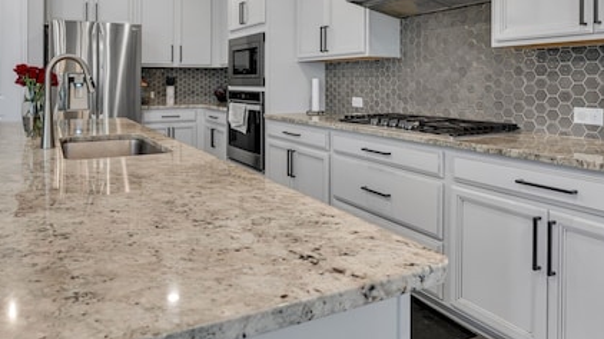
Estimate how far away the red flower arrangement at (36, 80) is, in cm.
231.8
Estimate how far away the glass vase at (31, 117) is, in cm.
228.3
